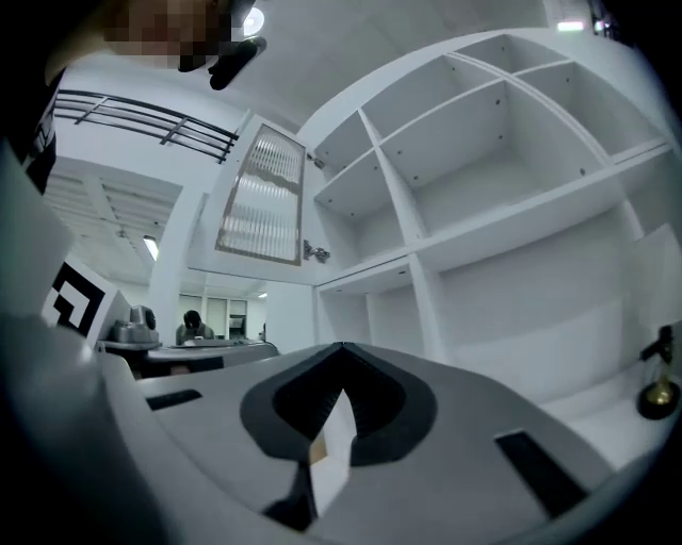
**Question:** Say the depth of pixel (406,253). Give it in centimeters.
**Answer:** Pixel (406,253) sits about 26.7 cm away.

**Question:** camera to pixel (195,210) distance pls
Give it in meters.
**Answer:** Estimated at 1.160 m.

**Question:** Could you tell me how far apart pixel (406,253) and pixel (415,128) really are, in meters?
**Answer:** Around 0.335 m, point to point.

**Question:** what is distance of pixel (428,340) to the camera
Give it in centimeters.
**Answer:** About 22.8 cm from the camera.

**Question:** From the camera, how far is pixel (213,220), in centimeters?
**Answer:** The camera is 28.8 cm from pixel (213,220).

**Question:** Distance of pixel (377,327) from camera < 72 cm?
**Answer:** yes

